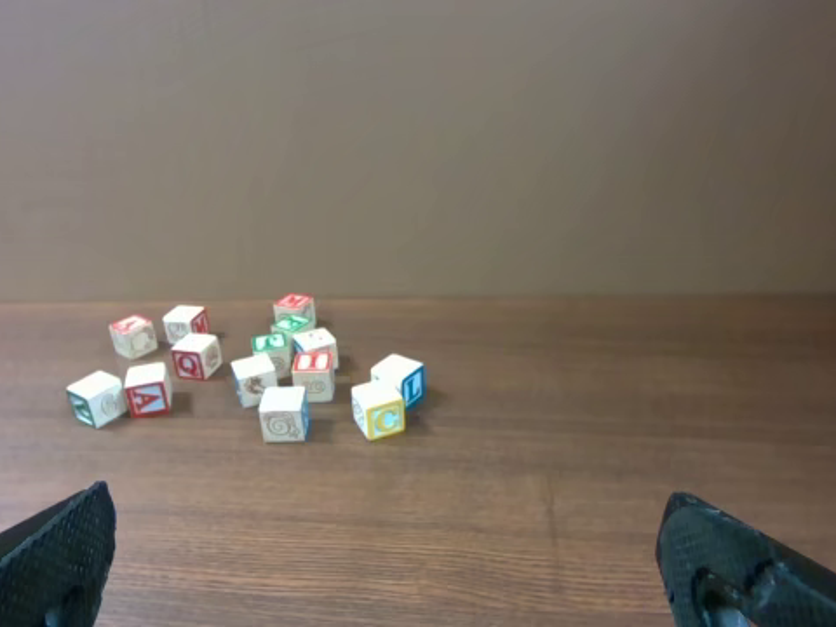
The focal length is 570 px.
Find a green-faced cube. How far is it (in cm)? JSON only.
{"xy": [270, 345], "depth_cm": 48.4}
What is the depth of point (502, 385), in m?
0.465
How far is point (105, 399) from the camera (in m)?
0.435
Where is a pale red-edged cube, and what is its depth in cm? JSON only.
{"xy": [195, 350], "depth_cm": 48.7}
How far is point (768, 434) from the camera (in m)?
0.392
